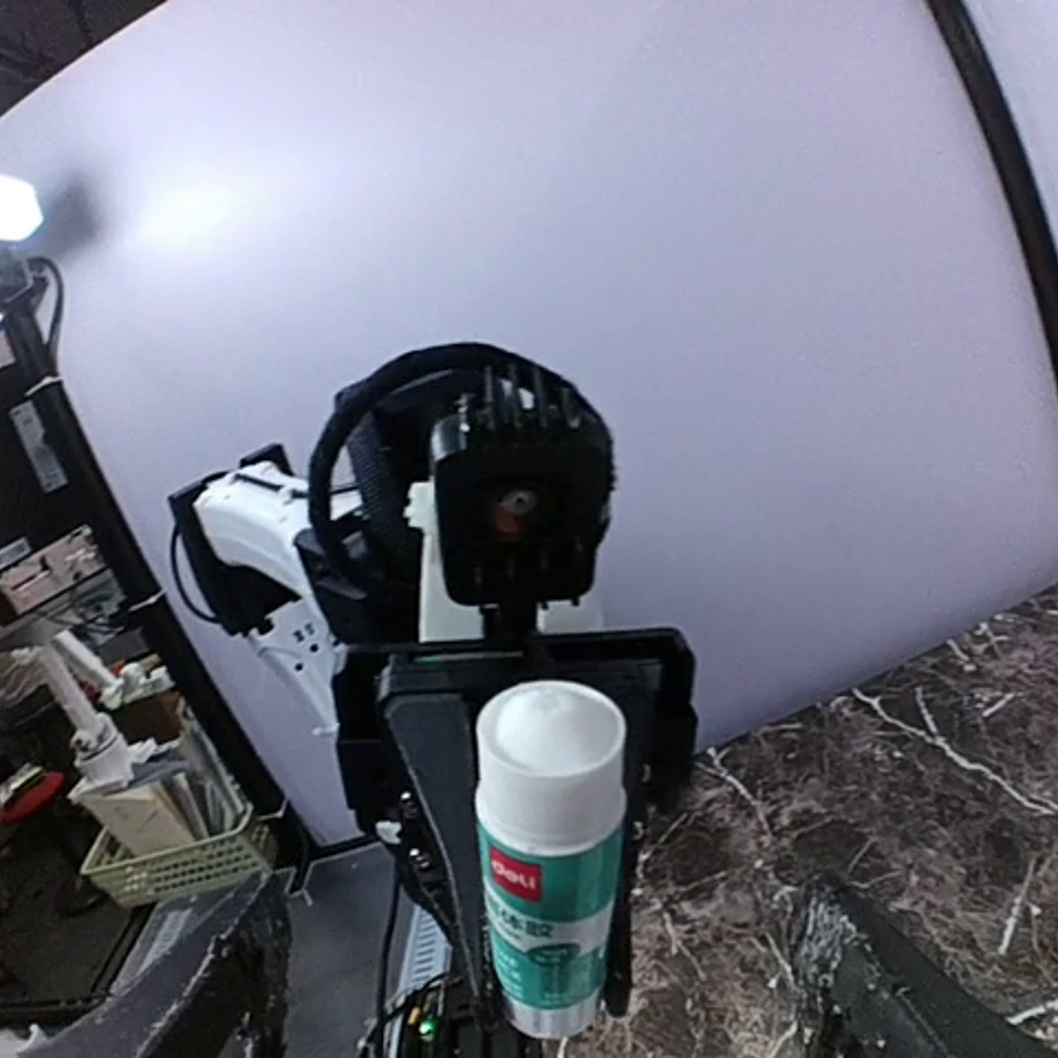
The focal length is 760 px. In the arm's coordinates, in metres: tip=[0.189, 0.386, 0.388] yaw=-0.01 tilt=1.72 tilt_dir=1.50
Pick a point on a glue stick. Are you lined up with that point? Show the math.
Glue stick: at (552, 882)
Where the gripper would land if lowered straight down: below the picture
Gap right in the picture ≈ -0.001 m
Gap up in the picture ≈ 0.013 m
Picture right, in the arm's axes = (cos(yaw), sin(yaw)) = (cos(-0.01), sin(-0.01)) = (1.000, -0.010)
Picture up, in the arm's axes = (-sin(yaw), cos(yaw)) = (0.010, 1.000)
Move = gap right * picture right + gap up * picture up = -0.001 * (1.000, -0.010) + 0.013 * (0.010, 1.000) = (-0.001, 0.013) m
Goal = tip + move = (0.189, 0.386) + (-0.001, 0.013) = (0.188, 0.399) m
Distance to move = sqrt((-0.001)^2 + 0.013^2) = 0.013 m
Lined up (within 0.02 m)? 0.013 < 0.02, so yes
